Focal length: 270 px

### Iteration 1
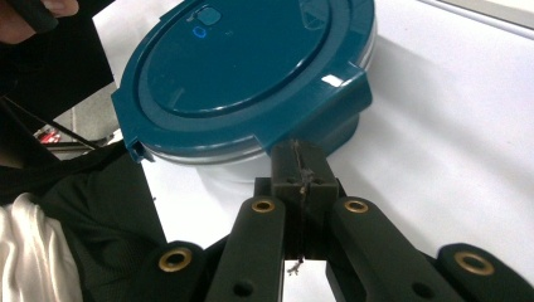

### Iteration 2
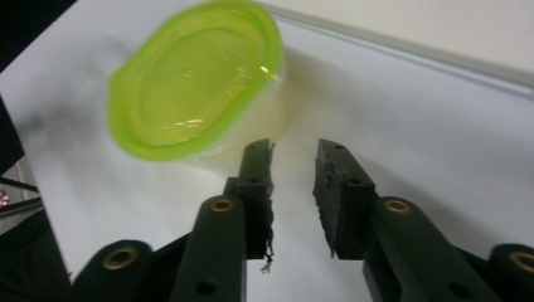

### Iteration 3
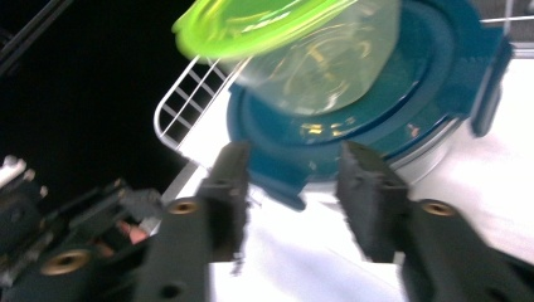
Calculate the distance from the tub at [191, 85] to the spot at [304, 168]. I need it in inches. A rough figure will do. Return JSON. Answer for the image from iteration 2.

{"answer_in": 3}

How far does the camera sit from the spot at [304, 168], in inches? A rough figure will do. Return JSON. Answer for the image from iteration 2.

{"answer_in": 6}

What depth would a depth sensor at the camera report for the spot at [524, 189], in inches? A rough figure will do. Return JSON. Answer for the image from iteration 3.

{"answer_in": 11}

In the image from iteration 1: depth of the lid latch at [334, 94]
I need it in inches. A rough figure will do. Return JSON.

{"answer_in": 3}

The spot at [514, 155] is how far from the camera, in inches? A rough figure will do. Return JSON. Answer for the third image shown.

{"answer_in": 12}

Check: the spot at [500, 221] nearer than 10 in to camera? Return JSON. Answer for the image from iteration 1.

{"answer": true}

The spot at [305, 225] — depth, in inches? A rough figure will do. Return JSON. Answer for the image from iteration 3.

{"answer_in": 16}

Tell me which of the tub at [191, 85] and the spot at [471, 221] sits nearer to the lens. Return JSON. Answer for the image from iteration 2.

{"answer": "spot at [471, 221]"}

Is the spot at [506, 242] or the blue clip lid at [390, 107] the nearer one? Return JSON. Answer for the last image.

{"answer": "blue clip lid at [390, 107]"}

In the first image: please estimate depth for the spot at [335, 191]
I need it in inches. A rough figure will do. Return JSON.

{"answer_in": 3}

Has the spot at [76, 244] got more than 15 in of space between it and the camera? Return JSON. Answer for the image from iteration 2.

{"answer": false}

